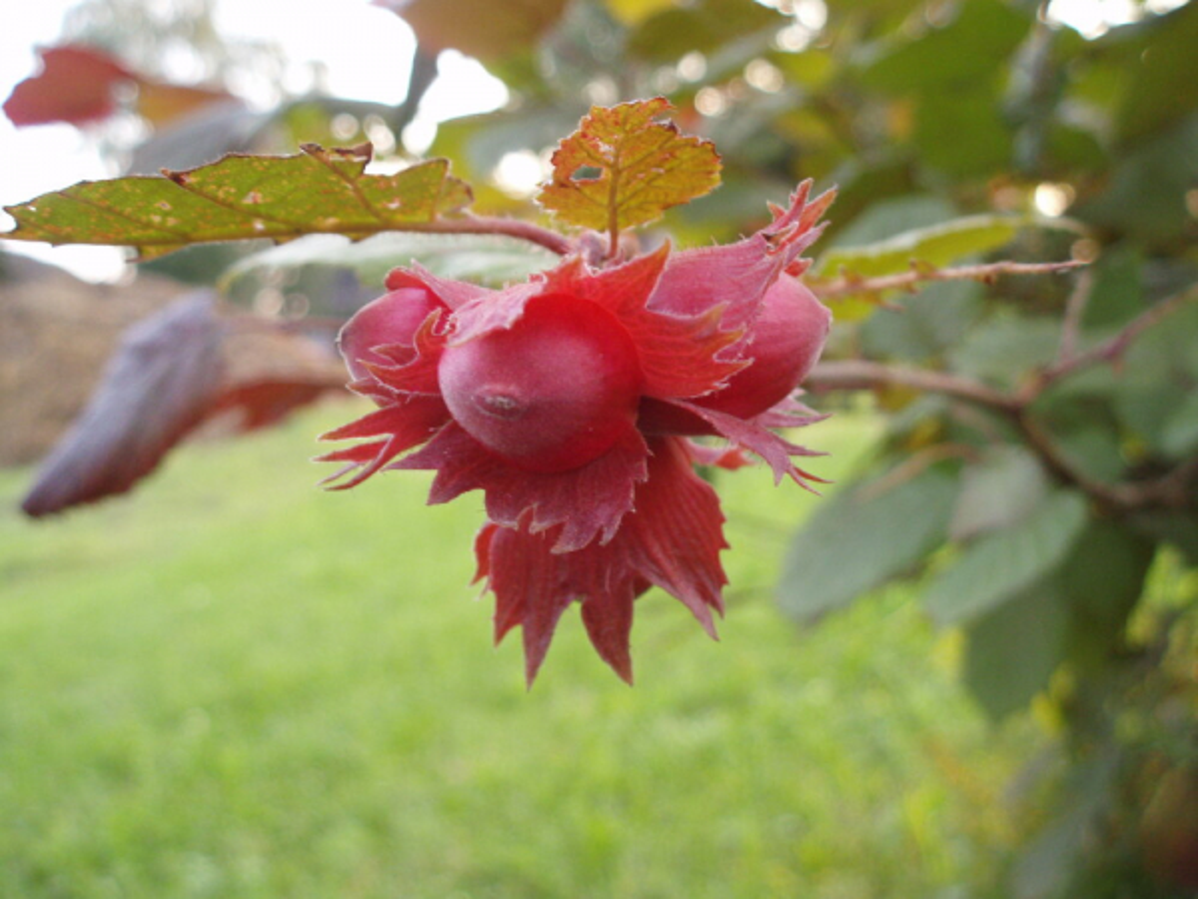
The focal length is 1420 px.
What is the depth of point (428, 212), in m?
0.146
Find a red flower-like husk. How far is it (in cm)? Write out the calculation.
Pixel: (641, 444)
Edges: (334, 484), (825, 332)
Apparent size = √((825 - 334)² + (484 - 332)²) = 514 px
Physical size ≈ 4.6 cm
Distance from the camera = focal length · physical size / apparent size = 1420 · 4.6 / 514 = 12.7 cm
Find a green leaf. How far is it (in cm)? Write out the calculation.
Pixel: (402, 254)
Edges: (222, 278), (554, 258)
Apparent size = √((554 - 222)² + (278 - 258)²) = 333 px
Physical size ≈ 3.8 cm
Distance from the camera = focal length · physical size / apparent size = 1420 · 3.8 / 333 = 16.2 cm
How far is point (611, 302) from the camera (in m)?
0.123
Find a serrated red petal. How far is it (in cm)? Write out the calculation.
Pixel: (613, 566)
Edges: (496, 616), (721, 518)
Apparent size = √((721 - 496)² + (616 - 518)²) = 245 px
Physical size ≈ 2.4 cm
Distance from the camera = focal length · physical size / apparent size = 1420 · 2.4 / 245 = 13.9 cm
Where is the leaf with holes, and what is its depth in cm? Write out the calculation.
Pixel: (627, 168)
Edges: (542, 190), (713, 146)
Apparent size = √((713 - 542)² + (190 - 146)²) = 177 px
Physical size ≈ 1.7 cm
Distance from the camera = focal length · physical size / apparent size = 1420 · 1.7 / 177 = 13.6 cm
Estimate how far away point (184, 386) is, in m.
0.216
